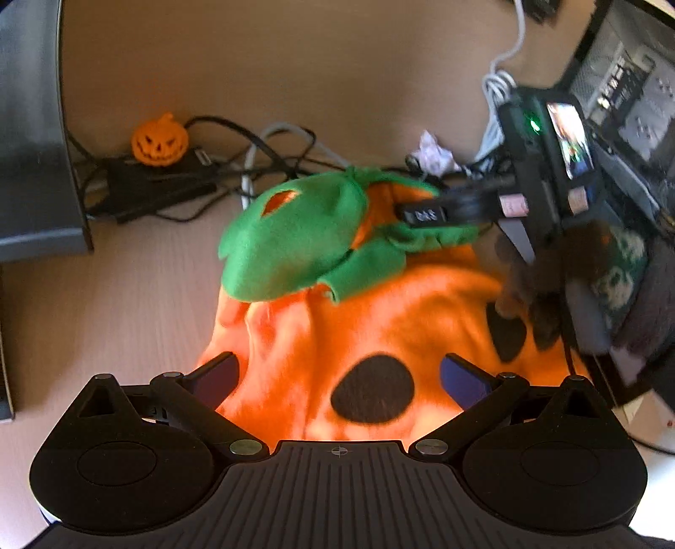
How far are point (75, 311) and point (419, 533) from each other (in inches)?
10.38

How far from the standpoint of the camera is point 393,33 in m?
0.249

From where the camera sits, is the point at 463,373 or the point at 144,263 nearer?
the point at 463,373

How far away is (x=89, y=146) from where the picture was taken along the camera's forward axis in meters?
0.232

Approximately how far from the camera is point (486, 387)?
0.315ft

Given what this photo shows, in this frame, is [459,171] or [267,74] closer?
[267,74]

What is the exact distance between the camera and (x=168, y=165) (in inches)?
9.84

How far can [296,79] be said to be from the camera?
272 mm

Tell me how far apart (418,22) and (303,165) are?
215 millimetres

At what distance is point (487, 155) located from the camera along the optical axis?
398 millimetres

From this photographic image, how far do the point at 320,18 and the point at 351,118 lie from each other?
12.9cm

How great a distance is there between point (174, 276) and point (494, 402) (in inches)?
9.28

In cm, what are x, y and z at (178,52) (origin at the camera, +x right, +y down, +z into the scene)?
(-14.6, -20.9, 20.4)

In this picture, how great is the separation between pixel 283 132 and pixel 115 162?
18.3cm

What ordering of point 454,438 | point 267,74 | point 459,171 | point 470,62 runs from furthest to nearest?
point 459,171 → point 470,62 → point 267,74 → point 454,438

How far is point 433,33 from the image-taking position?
25.4cm

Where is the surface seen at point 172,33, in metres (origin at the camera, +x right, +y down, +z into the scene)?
(-0.147, -0.220, 0.185)

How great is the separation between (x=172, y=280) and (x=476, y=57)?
410 mm

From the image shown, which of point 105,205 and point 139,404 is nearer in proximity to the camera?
point 139,404

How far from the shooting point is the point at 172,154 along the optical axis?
243 mm

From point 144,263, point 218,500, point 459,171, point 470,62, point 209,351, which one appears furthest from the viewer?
point 459,171

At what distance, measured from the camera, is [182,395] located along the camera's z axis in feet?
0.265

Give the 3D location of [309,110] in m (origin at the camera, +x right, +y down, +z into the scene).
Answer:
(-0.030, -0.186, 0.308)
